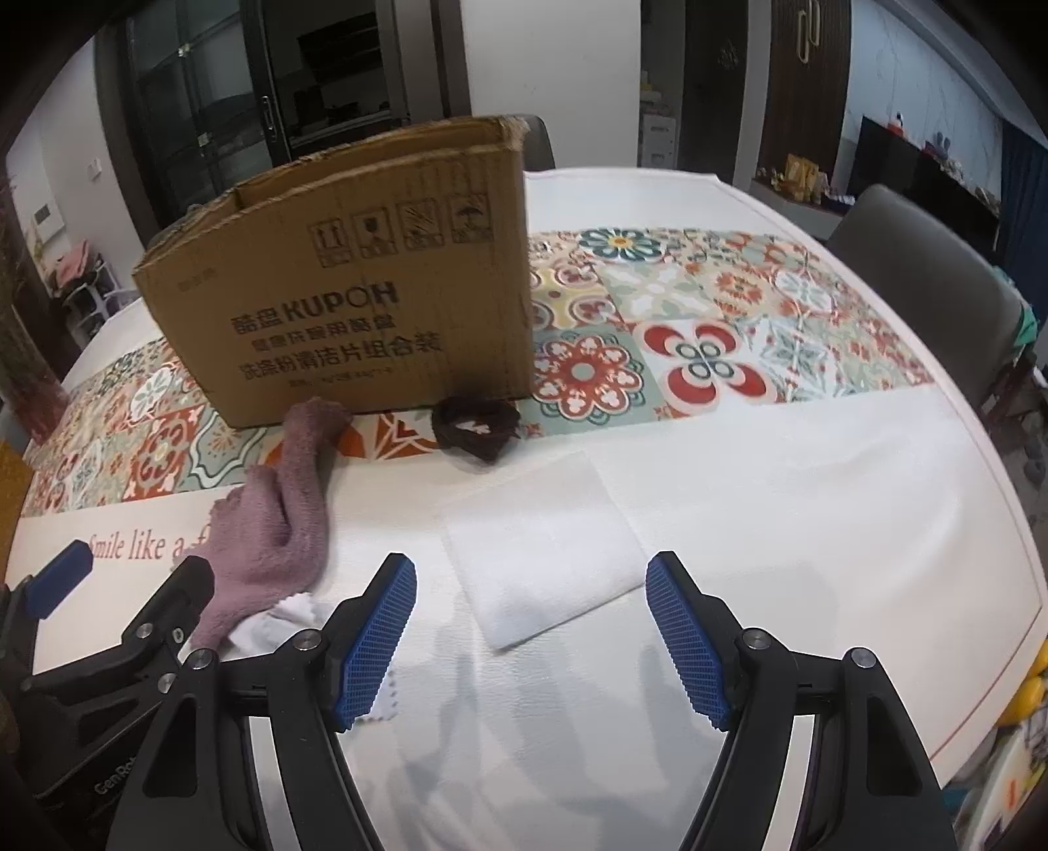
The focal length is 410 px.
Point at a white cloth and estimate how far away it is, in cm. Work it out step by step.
Pixel: (544, 556)
Endpoints: (462, 585), (619, 511)
Size in pixels = sqrt((619 - 462)**2 + (585 - 511)**2) = 174 px
True size ~ 8.6 cm
Depth = focal length * true size / size in pixels = 410 * 8.6 / 174 = 20.3 cm
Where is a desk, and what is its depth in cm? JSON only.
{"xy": [819, 524], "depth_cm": 18.6}
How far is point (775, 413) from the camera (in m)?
0.235
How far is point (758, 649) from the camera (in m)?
0.068
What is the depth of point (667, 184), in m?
0.544
